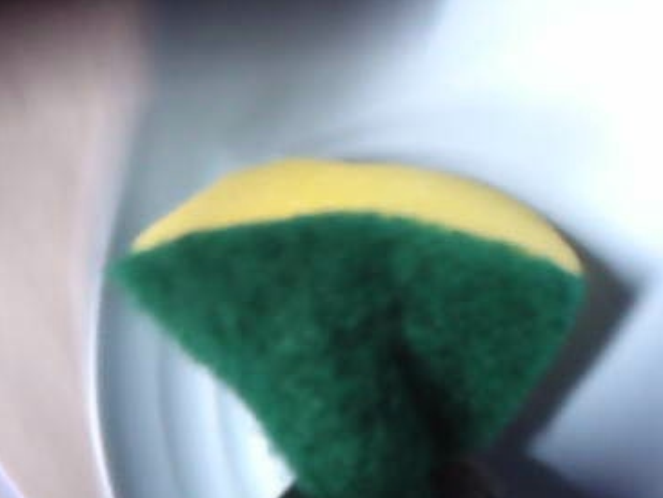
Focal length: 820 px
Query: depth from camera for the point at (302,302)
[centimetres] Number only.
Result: 9.9
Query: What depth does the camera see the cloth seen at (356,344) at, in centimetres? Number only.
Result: 9.8
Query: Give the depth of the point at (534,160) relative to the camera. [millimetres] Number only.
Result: 118
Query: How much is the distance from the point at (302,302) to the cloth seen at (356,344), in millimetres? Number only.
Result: 8
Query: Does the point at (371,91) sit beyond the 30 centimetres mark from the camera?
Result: no
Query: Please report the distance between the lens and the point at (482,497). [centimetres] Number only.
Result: 10.1
